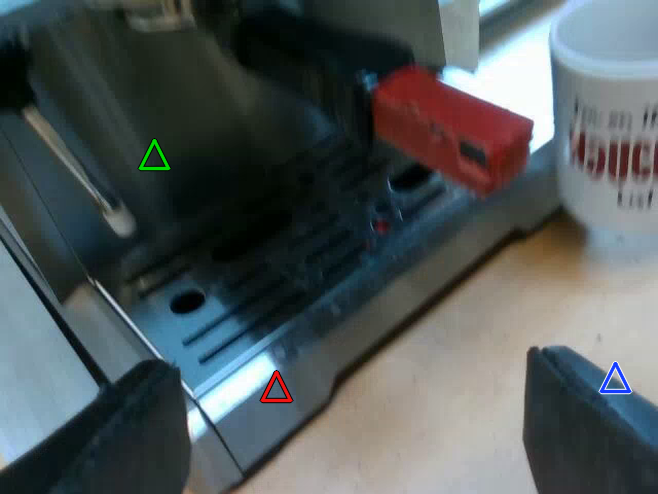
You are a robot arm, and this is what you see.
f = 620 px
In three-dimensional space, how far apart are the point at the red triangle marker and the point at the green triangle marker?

Roughly 14.4 cm.

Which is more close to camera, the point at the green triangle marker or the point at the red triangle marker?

The point at the red triangle marker.

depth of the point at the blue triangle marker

Roughly 33.0 cm.

